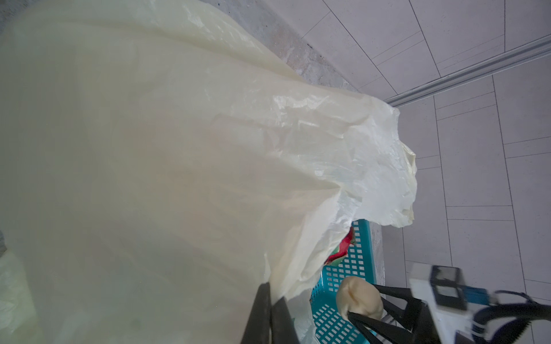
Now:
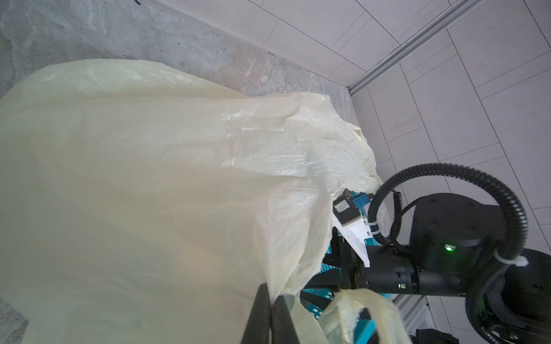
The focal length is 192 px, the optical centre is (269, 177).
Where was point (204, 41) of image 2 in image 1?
[246, 11]
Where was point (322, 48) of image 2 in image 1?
[363, 56]
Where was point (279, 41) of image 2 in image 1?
[323, 35]
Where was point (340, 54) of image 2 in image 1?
[379, 69]
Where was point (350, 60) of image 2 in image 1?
[386, 78]
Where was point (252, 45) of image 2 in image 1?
[294, 31]
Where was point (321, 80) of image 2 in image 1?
[352, 90]
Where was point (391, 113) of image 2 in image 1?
[410, 144]
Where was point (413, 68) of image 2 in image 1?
[446, 105]
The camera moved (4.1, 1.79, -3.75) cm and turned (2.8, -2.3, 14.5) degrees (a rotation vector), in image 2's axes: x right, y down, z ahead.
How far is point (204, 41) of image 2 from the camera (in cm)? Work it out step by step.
Same point in image 1: (246, 11)
Lens distortion: small, but non-square pixels can throw off triangulation
Depth by eye ~ 40.9 cm
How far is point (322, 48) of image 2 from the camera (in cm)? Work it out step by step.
Same point in image 1: (363, 56)
Lens distortion: small, but non-square pixels can throw off triangulation
Depth by eye ~ 59.0 cm
